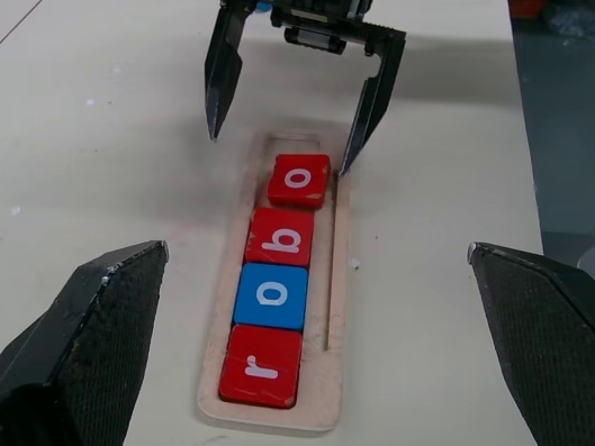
Input: Estimate depth: the spot at pixel (169, 136).
Output: Estimated at 25.8 centimeters.
Input: Of the spot at pixel (107, 360) and the spot at pixel (370, 43), which is a longer way from the camera?
Output: The spot at pixel (370, 43), it's more distant.
Input: distance camera the spot at pixel (289, 161)
Output: 24.3 centimeters or so.
Input: Estimate the camera's range to the spot at pixel (499, 48).
Output: 32.2 centimeters, roughly.
Input: So how far away from us is the spot at pixel (340, 21) in this picture?
Output: Estimated at 21.8 centimeters.
Input: What's the range from the camera to the spot at pixel (277, 356)?
Output: Roughly 18.5 centimeters from the viewpoint.
